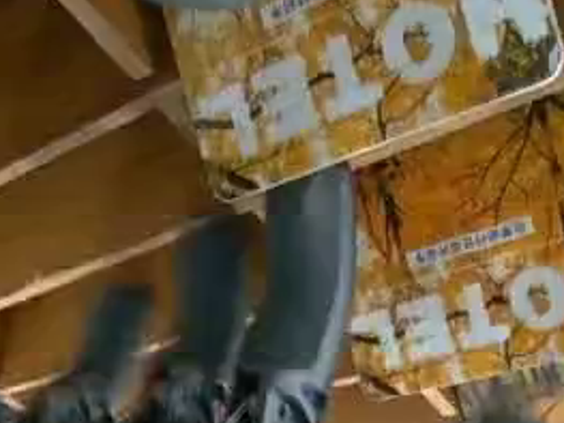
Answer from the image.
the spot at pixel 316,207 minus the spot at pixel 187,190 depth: -31mm
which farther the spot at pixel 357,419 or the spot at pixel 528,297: the spot at pixel 357,419
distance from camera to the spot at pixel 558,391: 179mm
